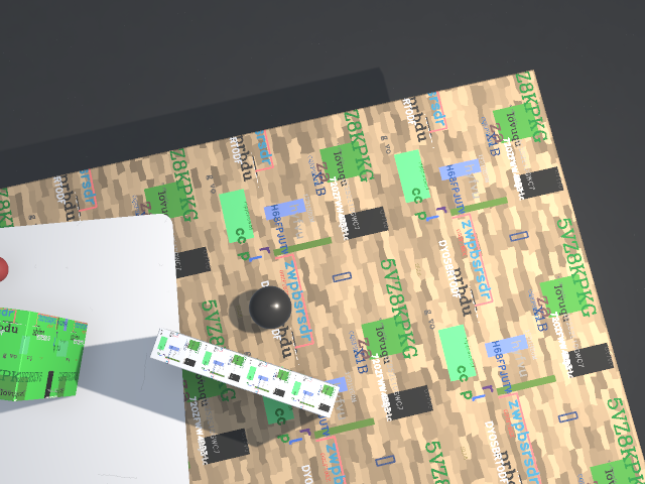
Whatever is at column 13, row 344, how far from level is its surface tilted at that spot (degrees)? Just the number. 0
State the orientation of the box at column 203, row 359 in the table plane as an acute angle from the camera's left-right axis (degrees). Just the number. 18
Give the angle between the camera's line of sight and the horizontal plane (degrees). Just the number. 81
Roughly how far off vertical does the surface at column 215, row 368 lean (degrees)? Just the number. 90
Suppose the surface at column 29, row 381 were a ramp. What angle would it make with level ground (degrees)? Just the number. 90
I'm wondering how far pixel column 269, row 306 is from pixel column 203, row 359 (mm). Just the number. 125
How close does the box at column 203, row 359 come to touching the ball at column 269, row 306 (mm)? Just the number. 41
